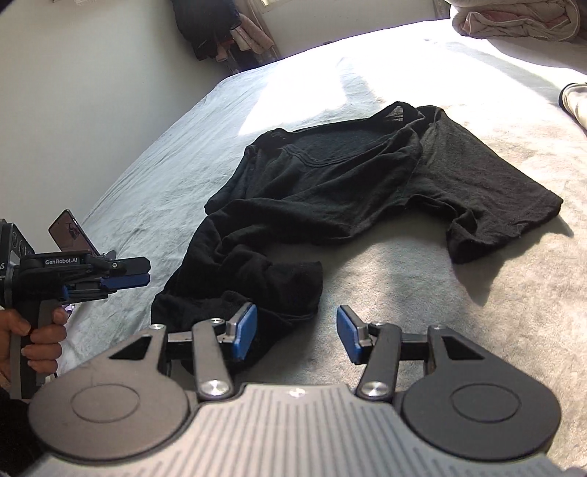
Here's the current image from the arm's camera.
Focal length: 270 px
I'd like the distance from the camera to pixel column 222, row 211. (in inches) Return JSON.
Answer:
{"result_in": 11.3}
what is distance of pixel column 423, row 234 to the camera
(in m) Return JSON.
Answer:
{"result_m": 0.206}
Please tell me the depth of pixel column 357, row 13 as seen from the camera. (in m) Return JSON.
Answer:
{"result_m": 1.651}
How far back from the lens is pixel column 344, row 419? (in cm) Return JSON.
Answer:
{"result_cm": 4.7}
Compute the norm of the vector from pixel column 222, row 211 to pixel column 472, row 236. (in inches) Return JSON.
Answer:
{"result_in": 9.4}
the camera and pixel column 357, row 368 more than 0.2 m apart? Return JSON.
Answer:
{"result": false}
